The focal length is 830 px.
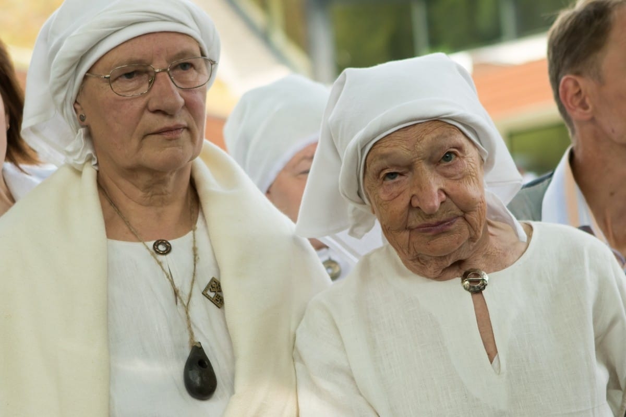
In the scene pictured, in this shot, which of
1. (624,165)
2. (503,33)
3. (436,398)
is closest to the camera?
(436,398)

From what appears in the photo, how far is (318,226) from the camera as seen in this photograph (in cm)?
335

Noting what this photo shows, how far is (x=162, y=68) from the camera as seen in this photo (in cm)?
321

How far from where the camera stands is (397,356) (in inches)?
117

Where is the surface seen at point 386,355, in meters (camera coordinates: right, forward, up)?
(0.26, 2.98, -0.52)

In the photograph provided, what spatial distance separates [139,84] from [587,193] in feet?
7.59

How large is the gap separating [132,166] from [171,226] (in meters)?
0.31

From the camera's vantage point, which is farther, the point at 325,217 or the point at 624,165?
the point at 624,165

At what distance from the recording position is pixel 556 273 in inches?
117

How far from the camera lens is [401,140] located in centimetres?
290

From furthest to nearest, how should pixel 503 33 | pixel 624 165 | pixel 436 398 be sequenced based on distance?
pixel 503 33
pixel 624 165
pixel 436 398

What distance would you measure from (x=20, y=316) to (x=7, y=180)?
1194mm

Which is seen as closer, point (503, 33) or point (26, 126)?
point (26, 126)

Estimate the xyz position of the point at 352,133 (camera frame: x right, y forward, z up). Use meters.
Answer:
(0.14, 3.04, 0.27)

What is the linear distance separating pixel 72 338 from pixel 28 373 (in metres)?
0.19

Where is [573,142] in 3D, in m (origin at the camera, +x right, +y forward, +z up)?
(1.36, 4.38, 0.34)

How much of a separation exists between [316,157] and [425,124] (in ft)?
1.70

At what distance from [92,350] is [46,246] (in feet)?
1.53

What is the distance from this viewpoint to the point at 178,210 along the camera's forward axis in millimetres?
3477

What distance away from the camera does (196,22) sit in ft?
11.0

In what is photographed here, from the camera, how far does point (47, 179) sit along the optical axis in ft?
11.2

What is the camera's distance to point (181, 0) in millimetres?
3297

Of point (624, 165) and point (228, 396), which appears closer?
point (228, 396)
